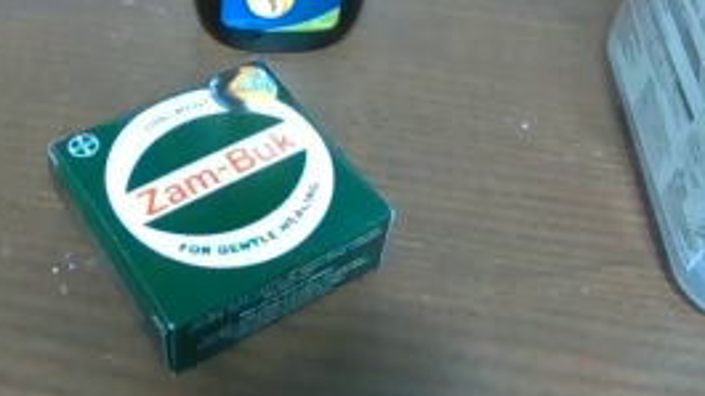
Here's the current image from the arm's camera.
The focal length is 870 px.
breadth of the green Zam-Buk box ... 2.5 inches
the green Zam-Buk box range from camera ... 8.2 inches
